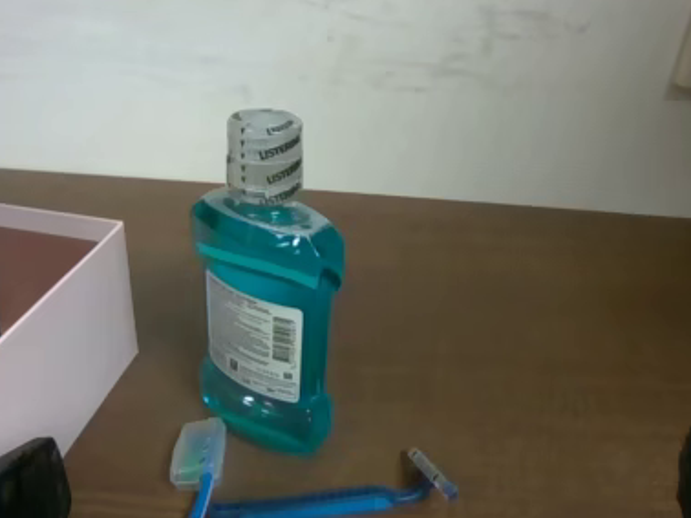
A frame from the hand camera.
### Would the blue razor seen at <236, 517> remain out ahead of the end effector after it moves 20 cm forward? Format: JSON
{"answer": false}

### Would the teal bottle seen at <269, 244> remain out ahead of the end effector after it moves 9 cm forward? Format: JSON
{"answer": true}

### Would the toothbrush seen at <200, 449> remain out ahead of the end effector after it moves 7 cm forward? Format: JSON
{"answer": true}

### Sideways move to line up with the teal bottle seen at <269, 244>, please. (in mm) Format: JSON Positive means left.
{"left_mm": 36}

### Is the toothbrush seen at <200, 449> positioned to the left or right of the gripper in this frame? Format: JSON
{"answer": "left"}

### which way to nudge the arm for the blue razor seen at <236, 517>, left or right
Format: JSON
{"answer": "left"}

